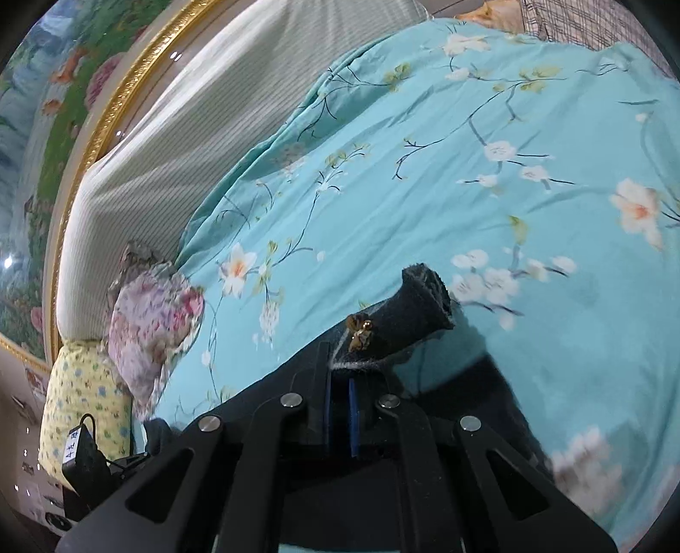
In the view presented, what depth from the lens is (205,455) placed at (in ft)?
0.169

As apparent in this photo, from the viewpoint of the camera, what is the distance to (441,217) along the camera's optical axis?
213 millimetres

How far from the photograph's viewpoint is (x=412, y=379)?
171mm

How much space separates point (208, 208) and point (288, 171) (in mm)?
193

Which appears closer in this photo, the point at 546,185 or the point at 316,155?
the point at 546,185

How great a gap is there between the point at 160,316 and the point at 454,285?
1.853 ft

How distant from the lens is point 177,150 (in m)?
0.427

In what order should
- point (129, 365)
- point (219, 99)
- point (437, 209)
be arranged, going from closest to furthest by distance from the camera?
point (437, 209) < point (219, 99) < point (129, 365)

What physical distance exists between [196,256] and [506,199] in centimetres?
56.4

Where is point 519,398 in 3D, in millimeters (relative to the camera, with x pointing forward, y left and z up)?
(116, -104, -70)

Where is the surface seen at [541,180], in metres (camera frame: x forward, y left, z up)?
(0.156, -0.160, 0.078)

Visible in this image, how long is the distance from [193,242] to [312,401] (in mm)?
535

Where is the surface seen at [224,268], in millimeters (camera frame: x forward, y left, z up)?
(476, 223, 16)

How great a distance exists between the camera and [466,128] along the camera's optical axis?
0.735ft

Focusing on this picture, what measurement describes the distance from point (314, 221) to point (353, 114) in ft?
0.725

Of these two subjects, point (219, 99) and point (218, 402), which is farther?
point (219, 99)

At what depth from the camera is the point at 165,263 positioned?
0.533 meters

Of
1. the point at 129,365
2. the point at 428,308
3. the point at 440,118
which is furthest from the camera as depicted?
the point at 129,365

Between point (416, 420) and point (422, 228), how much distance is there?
0.181 metres

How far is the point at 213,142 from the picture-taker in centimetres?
44.7

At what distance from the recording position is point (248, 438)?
0.060 metres

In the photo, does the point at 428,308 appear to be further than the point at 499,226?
No

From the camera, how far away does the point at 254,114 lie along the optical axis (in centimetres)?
44.6
